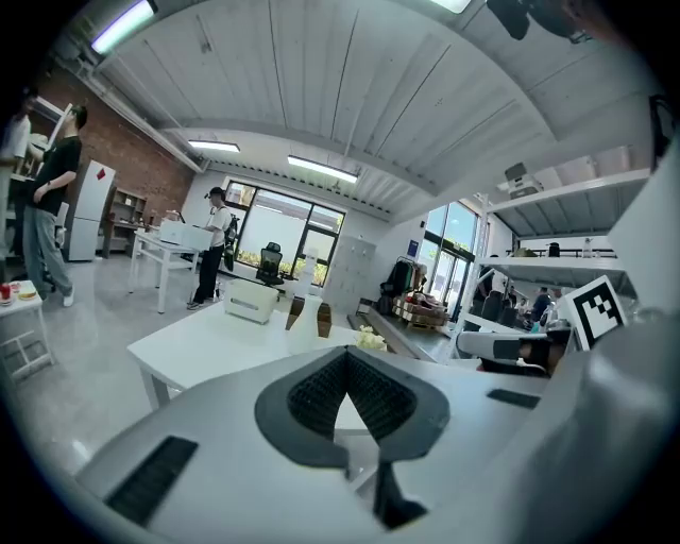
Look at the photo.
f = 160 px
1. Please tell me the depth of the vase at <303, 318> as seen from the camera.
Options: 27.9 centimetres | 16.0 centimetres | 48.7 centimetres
48.7 centimetres
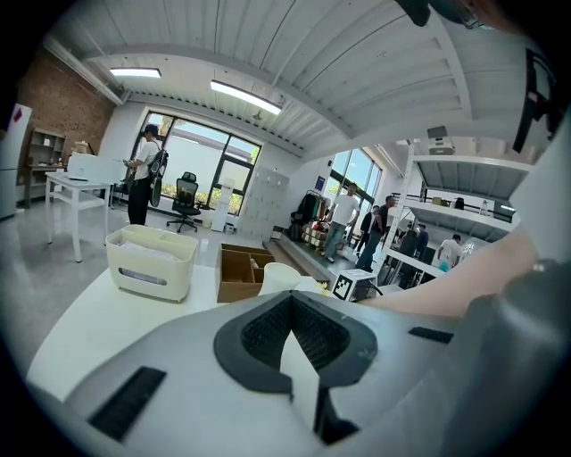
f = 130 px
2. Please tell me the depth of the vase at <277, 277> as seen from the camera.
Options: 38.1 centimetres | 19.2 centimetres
19.2 centimetres
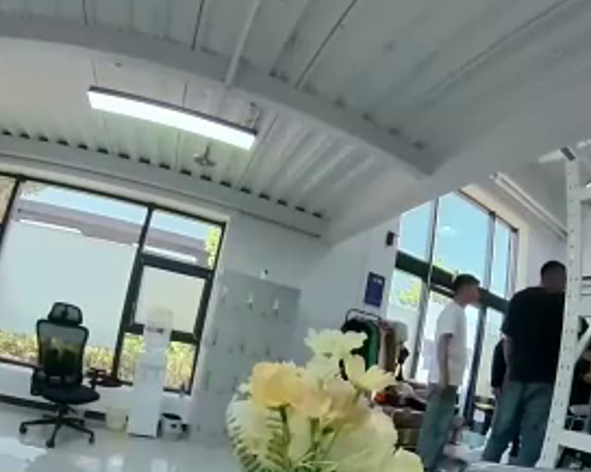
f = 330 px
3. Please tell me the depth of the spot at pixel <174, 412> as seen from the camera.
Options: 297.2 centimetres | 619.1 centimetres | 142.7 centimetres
297.2 centimetres
